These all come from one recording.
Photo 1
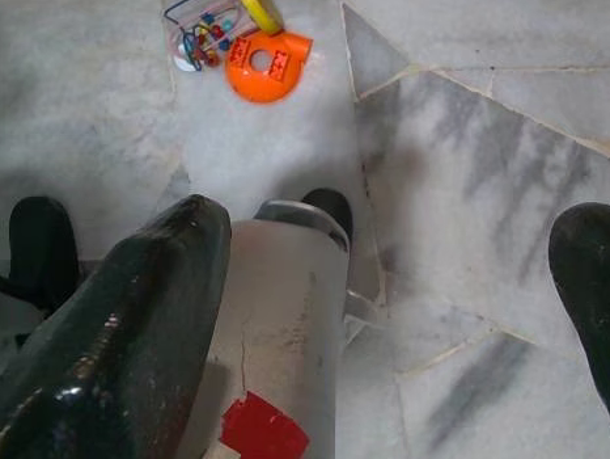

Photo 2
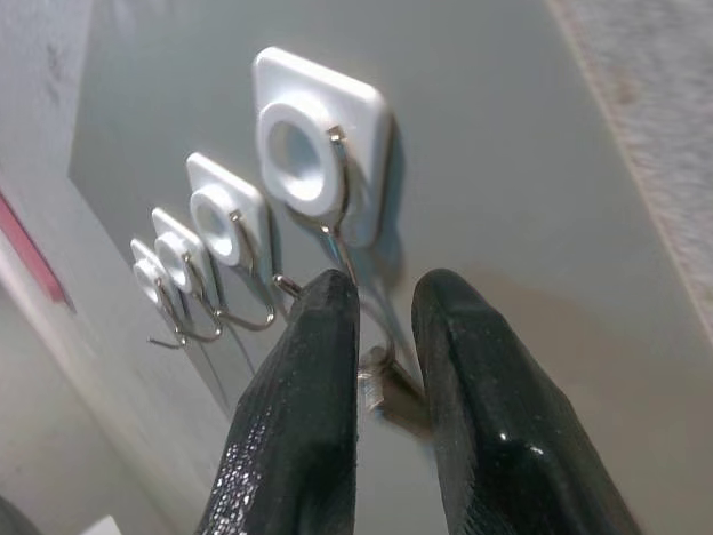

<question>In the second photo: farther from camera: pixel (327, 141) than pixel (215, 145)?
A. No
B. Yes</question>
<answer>A</answer>
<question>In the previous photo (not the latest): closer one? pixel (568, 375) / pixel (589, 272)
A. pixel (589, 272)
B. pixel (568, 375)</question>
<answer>A</answer>
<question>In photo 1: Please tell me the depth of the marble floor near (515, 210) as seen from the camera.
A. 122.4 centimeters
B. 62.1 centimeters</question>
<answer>B</answer>
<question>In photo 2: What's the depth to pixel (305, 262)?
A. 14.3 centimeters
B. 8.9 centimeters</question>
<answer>A</answer>
